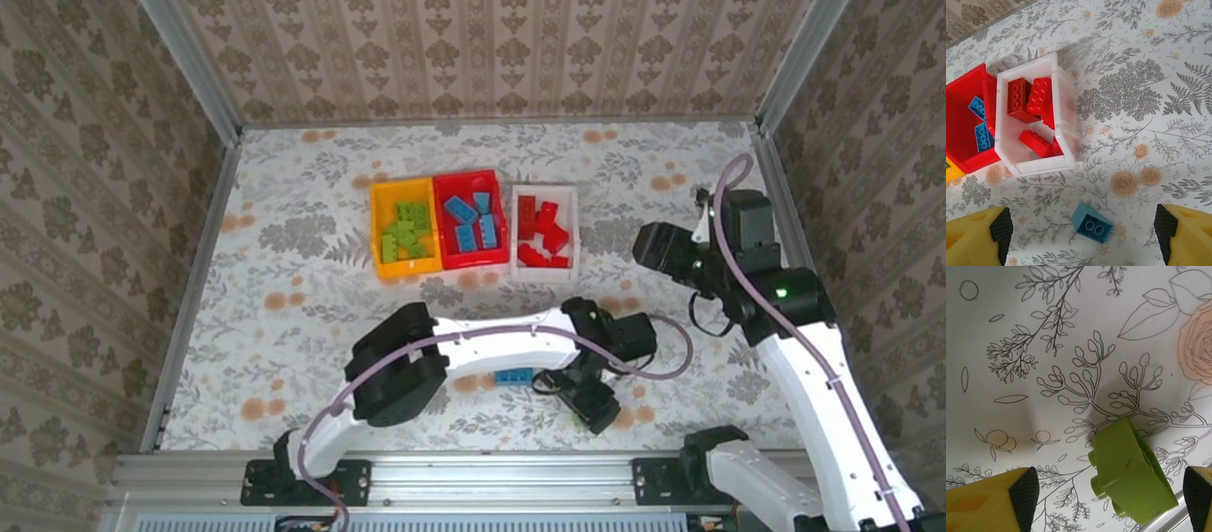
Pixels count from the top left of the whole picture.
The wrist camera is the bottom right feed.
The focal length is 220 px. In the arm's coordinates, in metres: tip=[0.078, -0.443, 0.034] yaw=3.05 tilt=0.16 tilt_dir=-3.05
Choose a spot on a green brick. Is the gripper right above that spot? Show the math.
Green brick: pixel (1130, 478)
Going straight down, the gripper lands at: (1110, 477)
Error right in the image ~ 0.005 m
Error up in the image ~ 0.011 m
Image right, in the arm's axes = (cos(yaw), sin(yaw)) = (cos(3.05), sin(3.05)) = (-0.996, 0.091)
Image up, in the arm's axes = (-sin(yaw), cos(yaw)) = (-0.091, -0.996)
Move = error right * image right + error up * image up = 0.005 * (-0.996, 0.091) + 0.011 * (-0.091, -0.996) = (-0.006, -0.011) m
New position = tip + move = (0.078, -0.443) + (-0.006, -0.011) = (0.072, -0.454) m
Distance to move = sqrt((-0.006)**2 + (-0.011)**2) = 0.013 m
Lined up (within 0.02 m)? 0.013 < 0.02, so yes
